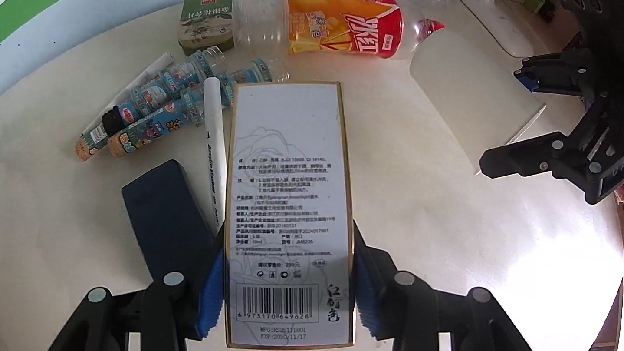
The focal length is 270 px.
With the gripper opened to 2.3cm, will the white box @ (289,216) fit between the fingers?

nope

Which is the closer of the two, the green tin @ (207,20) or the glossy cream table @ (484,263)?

The glossy cream table is closest.

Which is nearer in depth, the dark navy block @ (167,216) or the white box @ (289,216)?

The white box is closer.

